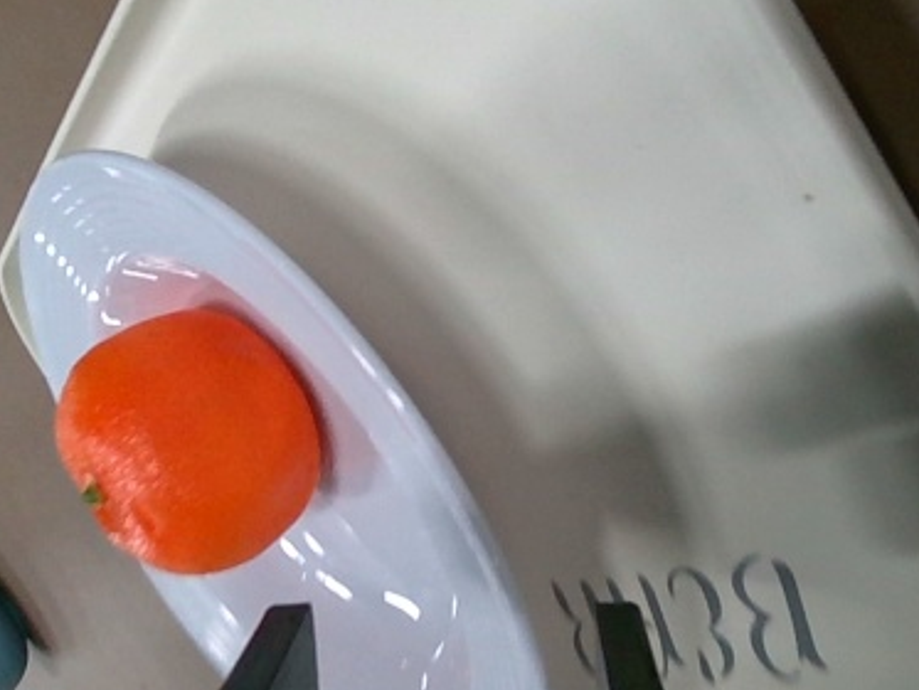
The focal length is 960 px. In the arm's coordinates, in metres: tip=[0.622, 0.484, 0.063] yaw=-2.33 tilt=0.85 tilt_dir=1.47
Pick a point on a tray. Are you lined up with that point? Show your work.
Tray: pixel (457, 23)
Where the gripper would land if lowered straight down: (650, 464)
Error right in the picture ≈ -0.051 m
Error up in the picture ≈ 0.084 m
Picture right, in the arm's axes = (cos(yaw), sin(yaw)) = (cos(-2.33), sin(-2.33)) = (-0.688, -0.725)
Picture up, in the arm's axes = (-sin(yaw), cos(yaw)) = (0.725, -0.688)
Move = error right * picture right + error up * picture up = -0.051 * (-0.688, -0.725) + 0.084 * (0.725, -0.688) = (0.096, -0.021) m
Goal = tip + move = (0.622, 0.484) + (0.096, -0.021) = (0.718, 0.463) m
Length of the move = sqrt(0.096^2 + (-0.021)^2) = 0.098 m
Lined up (within 0.02 m)? 0.098 >= 0.02, so no
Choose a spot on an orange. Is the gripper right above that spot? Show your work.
Orange: pixel (190, 449)
Where the gripper would land if lowered straight down: (650, 464)
Error right in the picture ≈ -0.106 m
Error up in the picture ≈ -0.026 m
Picture right, in the arm's axes = (cos(yaw), sin(yaw)) = (cos(-2.33), sin(-2.33)) = (-0.688, -0.725)
Picture up, in the arm's axes = (-sin(yaw), cos(yaw)) = (0.725, -0.688)
Move = error right * picture right + error up * picture up = -0.106 * (-0.688, -0.725) + (-0.026) * (0.725, -0.688) = (0.054, 0.095) m
Goal = tip + move = (0.622, 0.484) + (0.054, 0.095) = (0.676, 0.579) m
Length of the move = sqrt(0.054^2 + 0.095^2) = 0.109 m
Lined up (within 0.02 m)? 0.109 >= 0.02, so no
